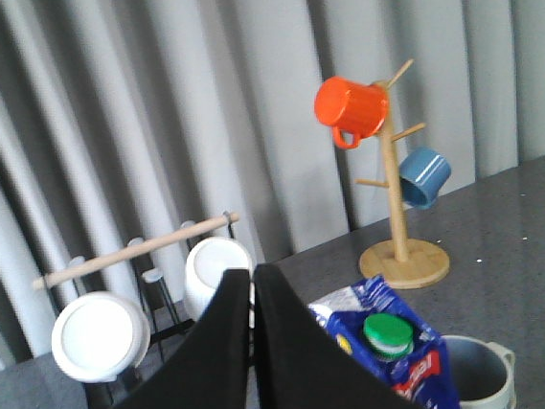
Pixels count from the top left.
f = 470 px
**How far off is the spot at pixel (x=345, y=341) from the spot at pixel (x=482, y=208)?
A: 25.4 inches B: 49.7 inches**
A

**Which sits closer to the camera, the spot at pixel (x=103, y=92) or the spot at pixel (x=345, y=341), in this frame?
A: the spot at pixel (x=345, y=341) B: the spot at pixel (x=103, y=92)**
A

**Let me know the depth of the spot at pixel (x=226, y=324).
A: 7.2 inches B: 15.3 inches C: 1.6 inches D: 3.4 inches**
D

